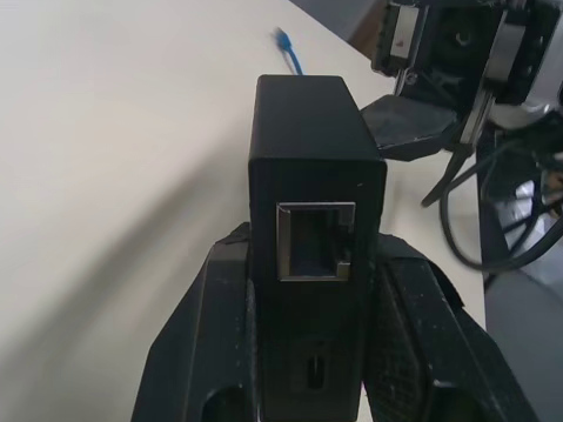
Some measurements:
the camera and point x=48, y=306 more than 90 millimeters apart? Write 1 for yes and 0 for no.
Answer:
1
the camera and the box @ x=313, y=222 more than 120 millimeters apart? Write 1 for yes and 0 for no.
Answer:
0
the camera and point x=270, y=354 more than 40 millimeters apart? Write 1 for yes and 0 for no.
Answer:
1
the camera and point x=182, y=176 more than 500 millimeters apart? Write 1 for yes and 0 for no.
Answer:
0
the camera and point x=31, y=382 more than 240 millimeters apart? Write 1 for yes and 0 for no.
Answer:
0
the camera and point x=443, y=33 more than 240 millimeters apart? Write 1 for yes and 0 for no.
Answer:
0
